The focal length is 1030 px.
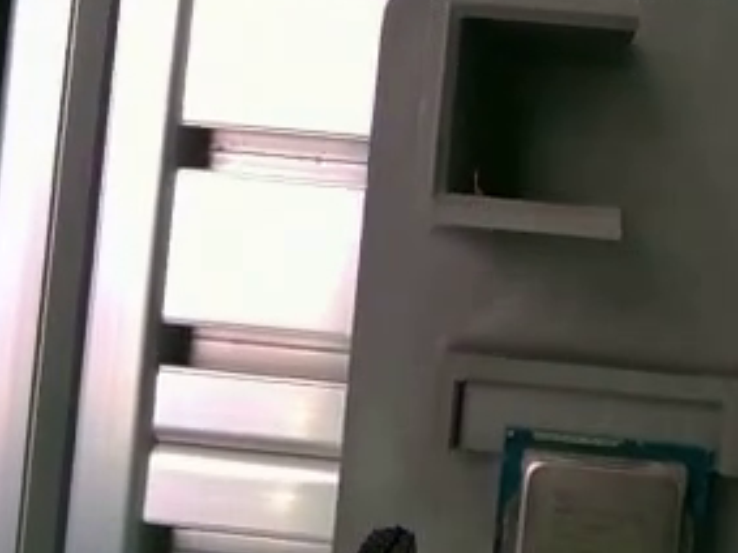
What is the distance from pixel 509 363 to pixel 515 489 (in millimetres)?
22

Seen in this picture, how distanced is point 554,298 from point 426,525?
1.91 inches

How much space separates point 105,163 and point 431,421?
0.08m

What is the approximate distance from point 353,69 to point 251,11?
0.02m

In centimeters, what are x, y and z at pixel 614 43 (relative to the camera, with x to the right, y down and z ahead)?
(4.2, -4.0, 17.2)

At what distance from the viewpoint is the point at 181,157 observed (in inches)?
8.43

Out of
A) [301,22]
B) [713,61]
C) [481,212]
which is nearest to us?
[481,212]

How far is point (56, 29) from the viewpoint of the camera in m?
0.21

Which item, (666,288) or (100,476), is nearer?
(666,288)

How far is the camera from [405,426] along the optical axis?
200 millimetres

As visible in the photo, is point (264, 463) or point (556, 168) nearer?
point (556, 168)

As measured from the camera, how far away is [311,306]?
21.0 cm

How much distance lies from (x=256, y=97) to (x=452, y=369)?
2.66 inches

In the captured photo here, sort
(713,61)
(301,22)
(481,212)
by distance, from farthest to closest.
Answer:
(301,22), (713,61), (481,212)

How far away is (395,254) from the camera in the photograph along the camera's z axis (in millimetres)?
199

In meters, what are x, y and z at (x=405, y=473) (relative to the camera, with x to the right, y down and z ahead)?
(0.007, 0.037, 0.200)

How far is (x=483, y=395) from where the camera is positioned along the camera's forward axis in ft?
0.62

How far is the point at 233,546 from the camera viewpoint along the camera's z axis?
21.7cm

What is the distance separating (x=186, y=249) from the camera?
0.701ft

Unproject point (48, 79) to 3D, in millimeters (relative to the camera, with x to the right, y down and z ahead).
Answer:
(-63, -40, 214)

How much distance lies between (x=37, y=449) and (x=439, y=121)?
0.376ft

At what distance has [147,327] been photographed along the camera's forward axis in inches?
8.51

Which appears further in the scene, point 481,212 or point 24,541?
point 24,541
